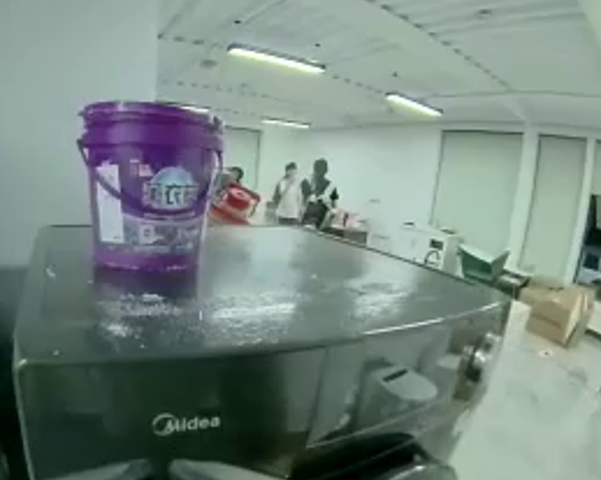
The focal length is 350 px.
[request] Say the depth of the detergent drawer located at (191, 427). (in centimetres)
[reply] About 20.5 cm
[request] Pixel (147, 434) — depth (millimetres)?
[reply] About 187 mm
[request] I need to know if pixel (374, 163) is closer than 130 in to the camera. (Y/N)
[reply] N
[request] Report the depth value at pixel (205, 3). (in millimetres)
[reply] About 2976 mm
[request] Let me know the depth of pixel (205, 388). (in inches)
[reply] About 8.1 in
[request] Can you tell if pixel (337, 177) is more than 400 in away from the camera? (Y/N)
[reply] N
